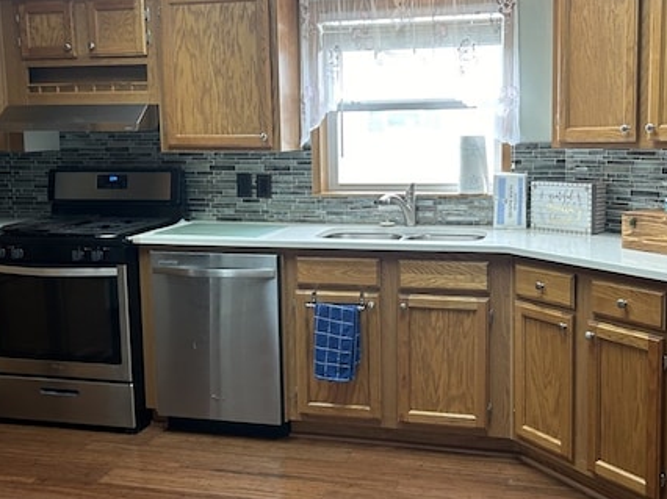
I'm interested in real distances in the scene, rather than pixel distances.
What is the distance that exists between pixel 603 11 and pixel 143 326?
2.38m

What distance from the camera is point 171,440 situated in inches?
129

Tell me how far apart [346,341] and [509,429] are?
0.76m

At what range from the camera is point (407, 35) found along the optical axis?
131 inches

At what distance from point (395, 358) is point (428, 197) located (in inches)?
33.8

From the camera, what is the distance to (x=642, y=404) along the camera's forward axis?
239cm

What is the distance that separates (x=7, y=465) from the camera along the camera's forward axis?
10.1ft

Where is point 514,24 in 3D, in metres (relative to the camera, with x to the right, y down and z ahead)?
(0.82, -1.03, 3.20)

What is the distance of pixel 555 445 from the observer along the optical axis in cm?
273

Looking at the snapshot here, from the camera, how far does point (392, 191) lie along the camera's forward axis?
3585 millimetres

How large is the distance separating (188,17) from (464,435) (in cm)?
226

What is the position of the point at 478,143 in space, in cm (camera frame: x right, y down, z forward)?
(70, -51, 340)

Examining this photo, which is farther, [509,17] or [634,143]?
[509,17]

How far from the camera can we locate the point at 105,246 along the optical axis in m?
3.25

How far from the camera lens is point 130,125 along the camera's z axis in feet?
11.0

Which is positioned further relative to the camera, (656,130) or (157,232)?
(157,232)

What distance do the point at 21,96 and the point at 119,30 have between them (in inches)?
25.6

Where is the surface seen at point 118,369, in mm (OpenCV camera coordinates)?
(-980, 548, 3334)

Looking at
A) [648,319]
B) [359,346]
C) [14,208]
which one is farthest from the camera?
[14,208]

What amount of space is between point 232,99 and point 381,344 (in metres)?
1.33

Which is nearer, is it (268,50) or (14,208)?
(268,50)

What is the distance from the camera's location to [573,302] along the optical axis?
2591 millimetres

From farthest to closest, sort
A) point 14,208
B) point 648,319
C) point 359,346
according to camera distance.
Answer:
point 14,208 > point 359,346 > point 648,319
